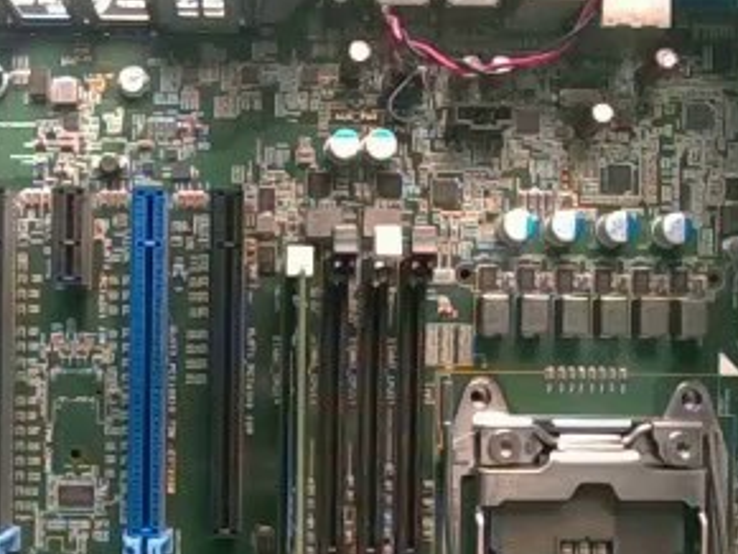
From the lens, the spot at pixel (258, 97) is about 27.3 centimetres away.
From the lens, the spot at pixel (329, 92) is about 27.5 centimetres away.
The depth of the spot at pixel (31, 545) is 25.6 centimetres.
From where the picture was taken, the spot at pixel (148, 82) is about 26.7 centimetres away.
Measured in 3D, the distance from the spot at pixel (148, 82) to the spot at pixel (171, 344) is 7.1 centimetres.
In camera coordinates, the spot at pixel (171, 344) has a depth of 26.5 centimetres.
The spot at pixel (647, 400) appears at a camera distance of 28.0 centimetres.
